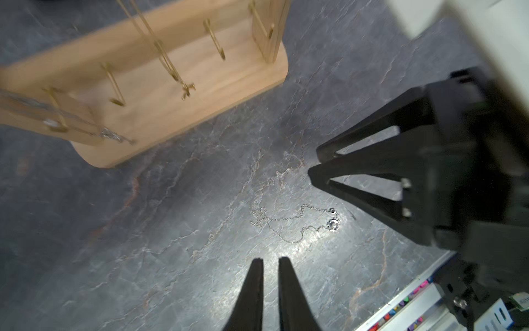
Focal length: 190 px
How far away is the pale wooden stand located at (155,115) from the hand's fingertips?
approx. 0.195 metres
